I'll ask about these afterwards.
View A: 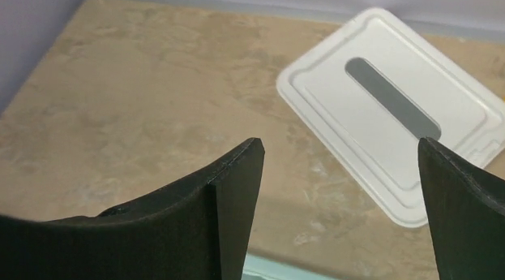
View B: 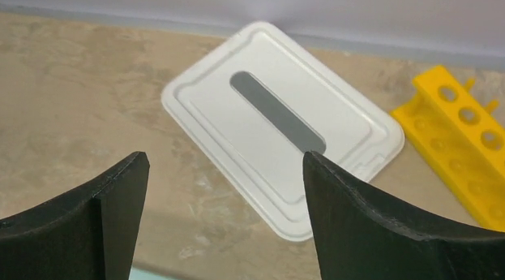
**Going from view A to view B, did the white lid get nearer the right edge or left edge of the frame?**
left edge

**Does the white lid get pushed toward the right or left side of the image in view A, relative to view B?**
right

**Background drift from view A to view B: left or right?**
left

